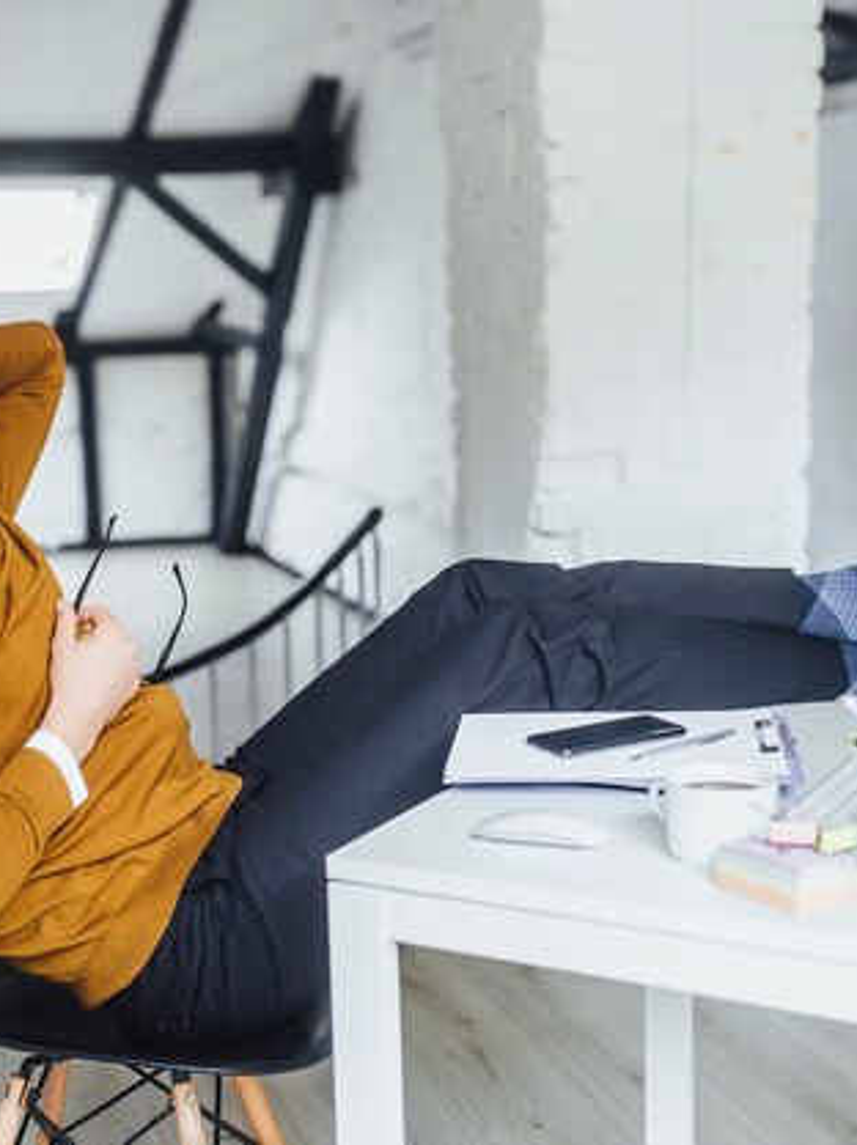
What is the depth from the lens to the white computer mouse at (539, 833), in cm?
134.5
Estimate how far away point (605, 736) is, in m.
1.599
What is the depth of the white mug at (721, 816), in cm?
128.2
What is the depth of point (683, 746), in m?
1.595
